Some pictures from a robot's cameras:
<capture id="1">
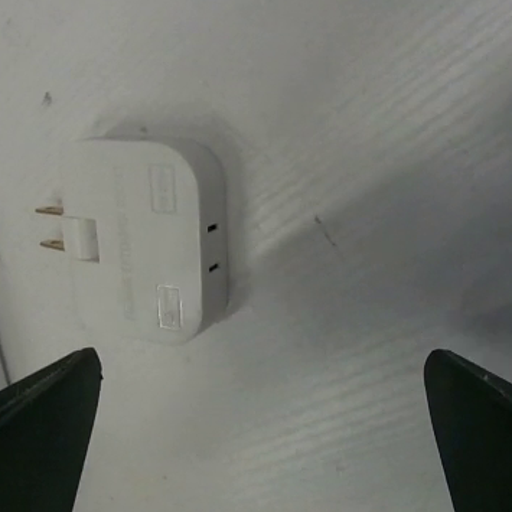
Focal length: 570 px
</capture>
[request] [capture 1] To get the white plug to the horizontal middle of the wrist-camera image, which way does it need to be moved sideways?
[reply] Right.
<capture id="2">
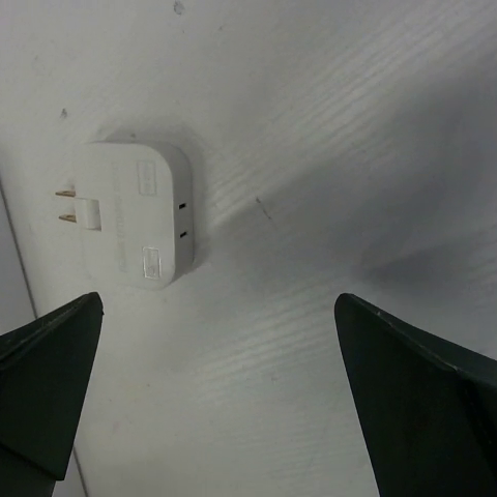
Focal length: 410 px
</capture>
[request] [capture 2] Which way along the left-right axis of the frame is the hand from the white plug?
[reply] Right.
